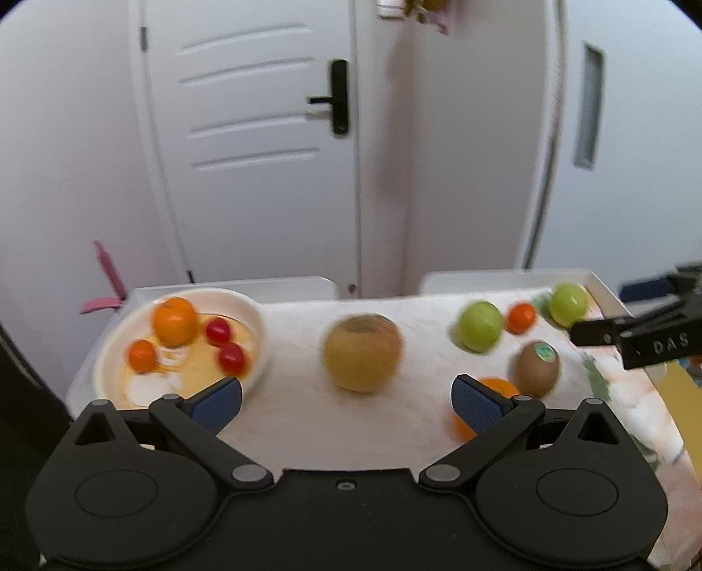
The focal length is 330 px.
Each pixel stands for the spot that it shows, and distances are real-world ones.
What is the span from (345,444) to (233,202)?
3.800 feet

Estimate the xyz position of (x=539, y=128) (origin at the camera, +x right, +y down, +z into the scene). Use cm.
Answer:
(26.4, -24.0, 34.4)

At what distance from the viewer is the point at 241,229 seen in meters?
1.262

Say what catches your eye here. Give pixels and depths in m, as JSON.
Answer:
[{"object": "white door", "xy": [255, 132], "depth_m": 1.031}, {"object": "table", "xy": [307, 417], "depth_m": 0.280}, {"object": "cream bowl", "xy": [110, 347], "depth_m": 0.300}, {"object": "small orange fruit", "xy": [141, 355], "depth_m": 0.295}, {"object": "sticker", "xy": [546, 352], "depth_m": 0.278}, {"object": "yellow-brown apple", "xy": [362, 352], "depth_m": 0.267}]

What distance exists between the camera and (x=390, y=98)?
0.976m

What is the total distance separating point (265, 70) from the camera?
89.3cm

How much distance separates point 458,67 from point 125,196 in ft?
3.643

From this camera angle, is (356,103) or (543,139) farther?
(356,103)

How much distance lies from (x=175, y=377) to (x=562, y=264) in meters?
0.598

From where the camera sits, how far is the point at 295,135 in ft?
3.443

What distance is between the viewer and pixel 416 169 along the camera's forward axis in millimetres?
1044

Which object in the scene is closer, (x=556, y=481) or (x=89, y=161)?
(x=556, y=481)

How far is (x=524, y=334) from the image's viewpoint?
0.353 meters

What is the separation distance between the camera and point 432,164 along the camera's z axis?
0.855 meters

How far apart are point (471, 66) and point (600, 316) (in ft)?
1.685

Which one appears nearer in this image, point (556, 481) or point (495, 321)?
point (556, 481)

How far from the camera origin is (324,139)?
1.064 m

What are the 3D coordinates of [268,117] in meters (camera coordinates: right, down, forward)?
(-0.277, -0.662, 1.004)
